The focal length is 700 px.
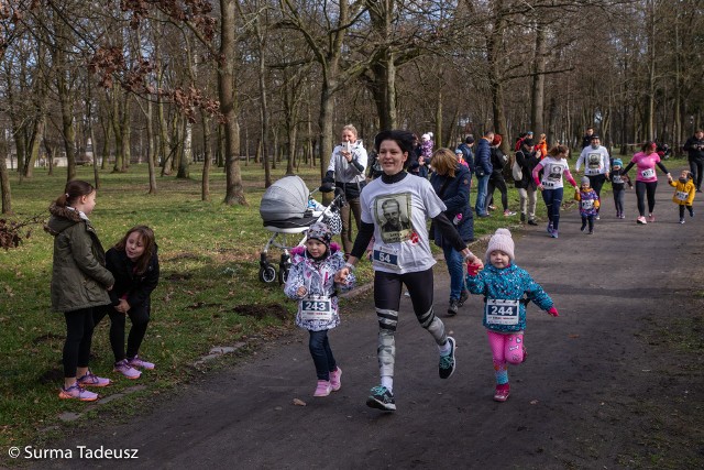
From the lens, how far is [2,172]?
62.5 feet

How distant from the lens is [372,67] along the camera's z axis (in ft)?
68.6

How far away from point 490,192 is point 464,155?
1.89 meters

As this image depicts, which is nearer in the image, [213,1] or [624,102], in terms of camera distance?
[213,1]

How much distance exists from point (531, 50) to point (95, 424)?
1573cm

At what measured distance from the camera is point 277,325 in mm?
8047

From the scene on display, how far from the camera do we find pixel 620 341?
7137 millimetres

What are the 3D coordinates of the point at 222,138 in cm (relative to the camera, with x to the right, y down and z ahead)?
(-966, -723, 5266)

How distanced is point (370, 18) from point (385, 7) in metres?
4.58

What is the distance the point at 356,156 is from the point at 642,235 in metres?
7.32

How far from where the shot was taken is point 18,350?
22.8 feet

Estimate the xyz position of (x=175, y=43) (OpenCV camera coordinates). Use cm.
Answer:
(-730, -792, 2916)

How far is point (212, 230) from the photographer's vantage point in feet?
50.7

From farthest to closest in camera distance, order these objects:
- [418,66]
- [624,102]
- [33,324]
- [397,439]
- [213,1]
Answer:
[624,102]
[213,1]
[418,66]
[33,324]
[397,439]

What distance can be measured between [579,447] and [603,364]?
1942 mm

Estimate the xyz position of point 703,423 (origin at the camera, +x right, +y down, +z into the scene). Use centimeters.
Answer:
(250, 134, 502)

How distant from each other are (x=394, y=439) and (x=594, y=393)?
185 cm

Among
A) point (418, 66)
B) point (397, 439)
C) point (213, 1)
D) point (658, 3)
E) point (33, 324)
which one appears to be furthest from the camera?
point (658, 3)

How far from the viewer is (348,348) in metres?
7.17

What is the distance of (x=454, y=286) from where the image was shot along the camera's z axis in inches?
335

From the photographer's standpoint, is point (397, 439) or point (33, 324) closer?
point (397, 439)

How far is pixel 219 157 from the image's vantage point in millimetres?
56000
